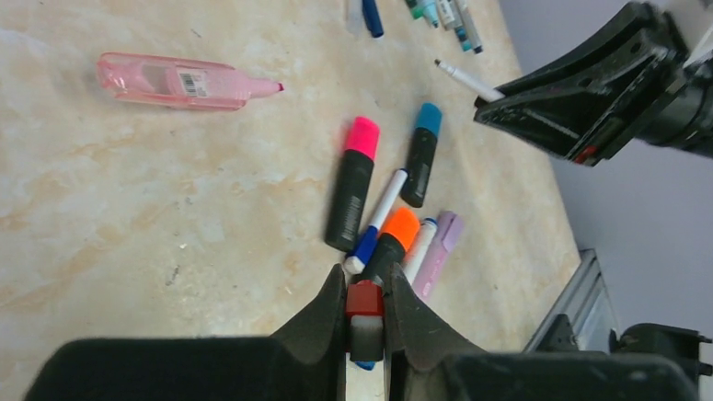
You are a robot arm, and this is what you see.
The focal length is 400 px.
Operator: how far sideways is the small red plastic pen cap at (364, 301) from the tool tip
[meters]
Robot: left by 0.001
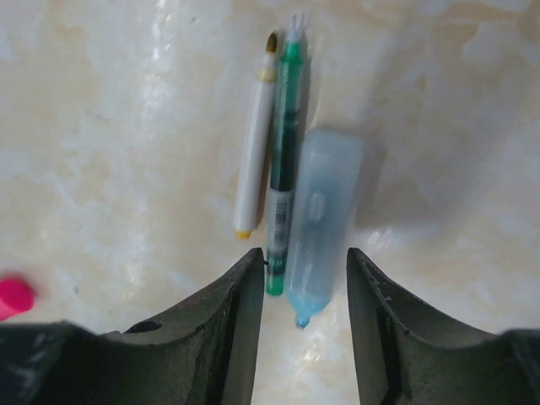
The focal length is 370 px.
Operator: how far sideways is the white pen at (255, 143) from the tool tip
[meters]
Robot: left by 0.021
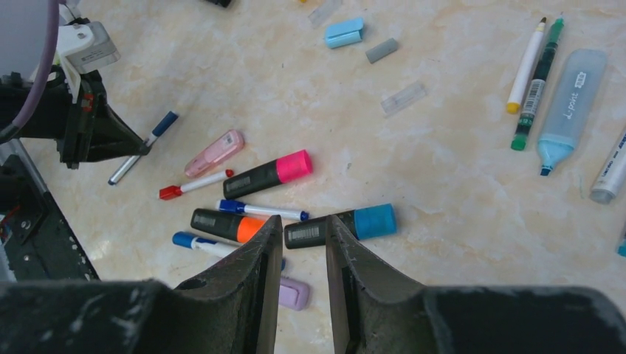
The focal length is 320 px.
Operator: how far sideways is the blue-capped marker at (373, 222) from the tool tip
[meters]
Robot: right by 0.055
